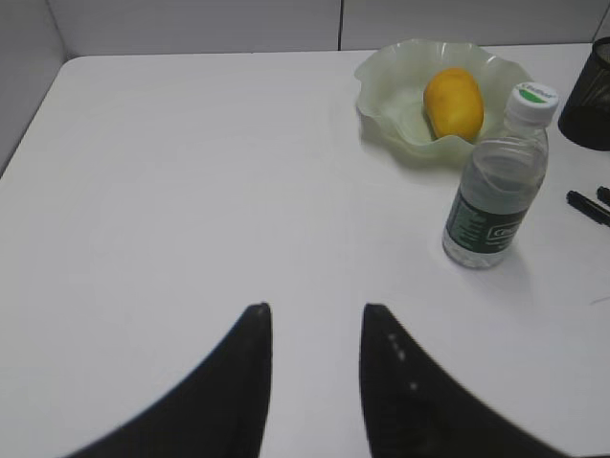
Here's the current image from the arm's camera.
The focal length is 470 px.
> Work out whether the plate at (381, 90) or the spot at (54, 404) is the more distant one.
plate at (381, 90)
> Are the camera and the spot at (164, 168) separated by more than 30 centimetres?
Yes.
> Which one is less deep in the scene, the spot at (21, 206) or the spot at (389, 88)?
spot at (21, 206)
> please estimate depth for the spot at (512, 36)
Use centimeters. Number only.
71
> How much distance separates the camera from the spot at (138, 336)? Use centimeters. Number only.
38
> What's the z-distance of the spot at (464, 423) from the camera? Use centimeters. Number only.
7
